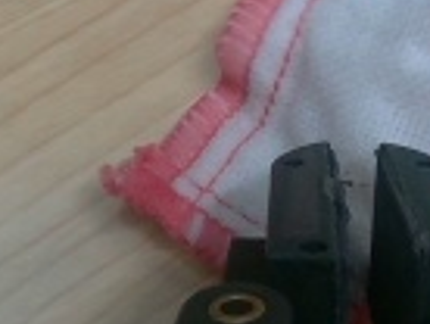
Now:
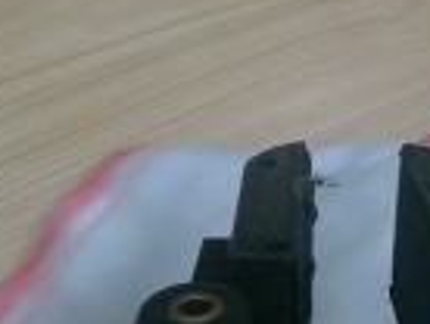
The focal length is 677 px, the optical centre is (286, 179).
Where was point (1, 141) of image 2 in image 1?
out of view
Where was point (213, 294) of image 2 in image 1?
on the gripper
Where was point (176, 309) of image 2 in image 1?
on the gripper
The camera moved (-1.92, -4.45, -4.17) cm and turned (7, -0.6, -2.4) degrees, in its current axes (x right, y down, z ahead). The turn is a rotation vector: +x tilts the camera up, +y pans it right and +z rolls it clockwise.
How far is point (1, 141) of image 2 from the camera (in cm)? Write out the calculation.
In image 1: out of view, so can't triangulate
Depth by eye ≈ 18.7 cm
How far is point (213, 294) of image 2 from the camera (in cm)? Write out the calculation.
In image 1: it moves with the camera, so can't triangulate
Depth by eye ≈ 7.4 cm
